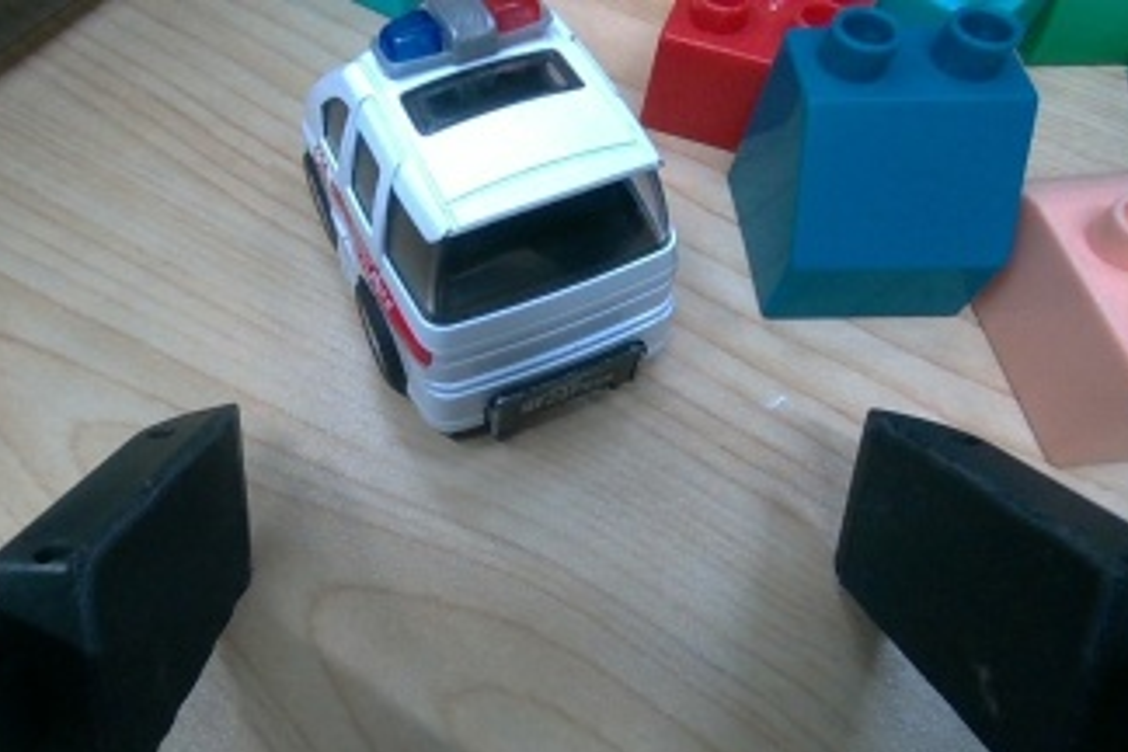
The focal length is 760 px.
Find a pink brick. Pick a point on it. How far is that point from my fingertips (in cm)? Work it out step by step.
Where the fingertips would meet: pixel (528, 460), depth ≈ 11.2 cm
Pink brick: pixel (1091, 308), depth ≈ 9.9 cm
Forward = object depth − fingertip depth = 9.9 − 11.2 = -1.3 cm
Right of the fingertips ≈ 7.3 cm
Down from the fingertips ≈ -2.1 cm
Distance = √(forward² + right² + down²) = √((-1.3)² + 7.3² + (-2.1)²) = 7.7 cm
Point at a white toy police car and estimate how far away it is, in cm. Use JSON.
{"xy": [482, 161], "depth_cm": 8.4}
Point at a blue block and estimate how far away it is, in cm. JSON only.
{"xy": [879, 168], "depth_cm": 10.5}
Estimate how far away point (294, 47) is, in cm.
15.2
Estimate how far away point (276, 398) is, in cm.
11.3
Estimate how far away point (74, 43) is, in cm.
15.3
